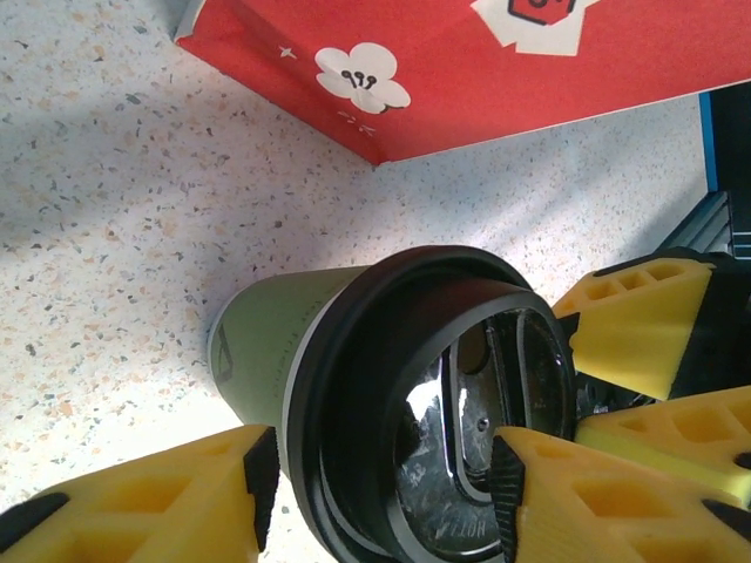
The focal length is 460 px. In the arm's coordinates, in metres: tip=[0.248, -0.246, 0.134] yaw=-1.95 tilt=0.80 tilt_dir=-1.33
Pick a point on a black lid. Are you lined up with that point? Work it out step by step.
Black lid: at (353, 388)
Where the gripper would land, going straight down: (381, 448)
Offset right in the picture ≈ -0.002 m
Offset up in the picture ≈ 0.011 m
Picture right, in the arm's axes = (cos(yaw), sin(yaw)) = (cos(-1.95), sin(-1.95)) = (-0.370, -0.929)
Picture up, in the arm's axes = (-sin(yaw), cos(yaw)) = (0.929, -0.370)
Move = offset right × picture right + offset up × picture up = -0.002 × (-0.370, -0.929) + 0.011 × (0.929, -0.370) = (0.011, -0.002) m
Goal = tip + move = (0.248, -0.246) + (0.011, -0.002) = (0.259, -0.248) m
Distance to move = √(0.011² + (-0.002)²) = 0.011 m
Lined up (within 0.02 m)? 0.011 < 0.02, so yes
